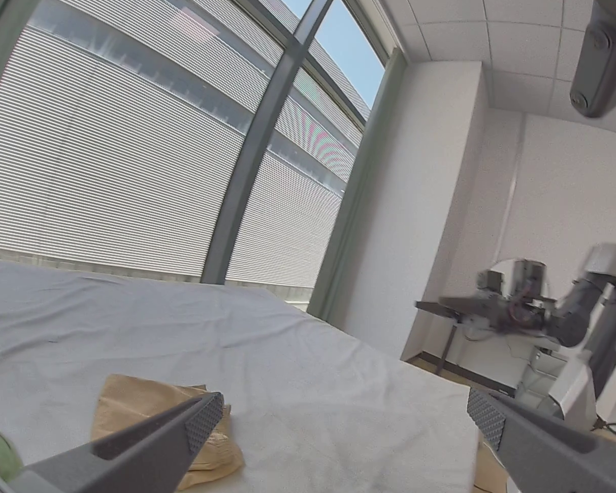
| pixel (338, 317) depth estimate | 7.4 feet |
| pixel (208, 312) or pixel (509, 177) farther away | Pixel (509, 177) |
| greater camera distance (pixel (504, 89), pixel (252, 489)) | Pixel (504, 89) |
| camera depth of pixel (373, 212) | 7.3 feet |
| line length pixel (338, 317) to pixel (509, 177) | 7.4 feet |
